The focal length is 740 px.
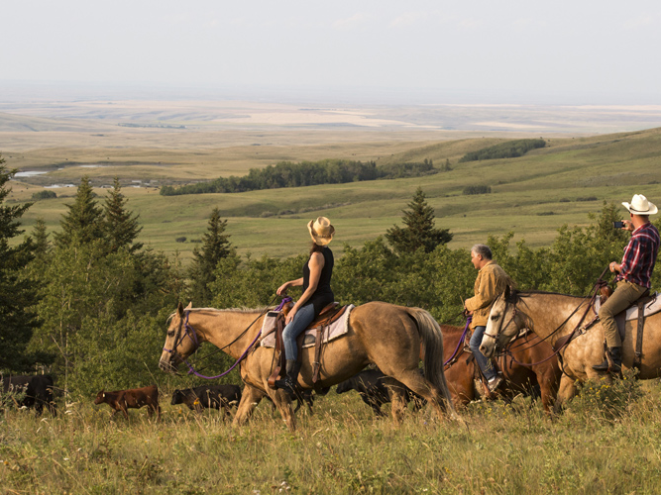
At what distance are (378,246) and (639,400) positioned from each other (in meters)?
49.5

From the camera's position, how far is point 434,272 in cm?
6000

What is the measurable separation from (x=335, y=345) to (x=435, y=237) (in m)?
61.9

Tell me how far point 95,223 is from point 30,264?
8.58 m

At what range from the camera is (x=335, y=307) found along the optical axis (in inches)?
447

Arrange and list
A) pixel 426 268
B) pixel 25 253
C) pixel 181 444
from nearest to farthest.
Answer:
pixel 181 444
pixel 25 253
pixel 426 268

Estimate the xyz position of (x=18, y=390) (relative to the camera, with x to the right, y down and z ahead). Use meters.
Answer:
(-8.11, 3.73, 19.84)

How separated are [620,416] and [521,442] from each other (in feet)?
7.92

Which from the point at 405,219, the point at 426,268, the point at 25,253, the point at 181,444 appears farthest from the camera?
the point at 405,219

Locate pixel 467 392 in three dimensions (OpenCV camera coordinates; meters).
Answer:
(2.37, 2.52, 12.75)

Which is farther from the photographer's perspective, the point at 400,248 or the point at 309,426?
the point at 400,248

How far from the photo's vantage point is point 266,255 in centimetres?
5574

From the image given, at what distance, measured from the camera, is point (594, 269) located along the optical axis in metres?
46.2

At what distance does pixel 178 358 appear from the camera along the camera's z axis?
12.9 m

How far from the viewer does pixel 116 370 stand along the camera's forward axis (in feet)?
128

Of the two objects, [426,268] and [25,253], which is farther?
[426,268]

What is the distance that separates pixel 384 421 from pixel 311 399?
4719mm

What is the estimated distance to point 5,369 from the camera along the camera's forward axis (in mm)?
37609

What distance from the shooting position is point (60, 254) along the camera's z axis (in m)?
61.4

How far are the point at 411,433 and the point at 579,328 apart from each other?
3796 millimetres

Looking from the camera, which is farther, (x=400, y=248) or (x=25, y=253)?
(x=400, y=248)

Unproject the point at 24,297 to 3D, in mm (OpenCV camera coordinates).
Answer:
(-14734, 2417, 36750)

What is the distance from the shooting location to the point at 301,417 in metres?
11.0
